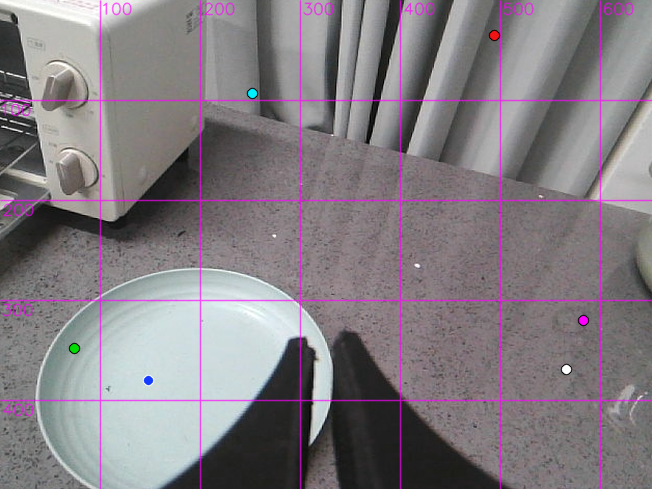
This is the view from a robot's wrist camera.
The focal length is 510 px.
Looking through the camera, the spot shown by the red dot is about 67 cm away.
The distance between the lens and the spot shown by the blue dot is 37 cm.
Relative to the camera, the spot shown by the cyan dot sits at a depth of 73 cm.
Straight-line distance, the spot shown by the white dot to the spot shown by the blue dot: 35 cm.
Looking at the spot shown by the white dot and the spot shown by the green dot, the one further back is the spot shown by the white dot.
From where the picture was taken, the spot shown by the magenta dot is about 51 cm away.
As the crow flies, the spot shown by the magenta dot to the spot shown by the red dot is 38 cm.
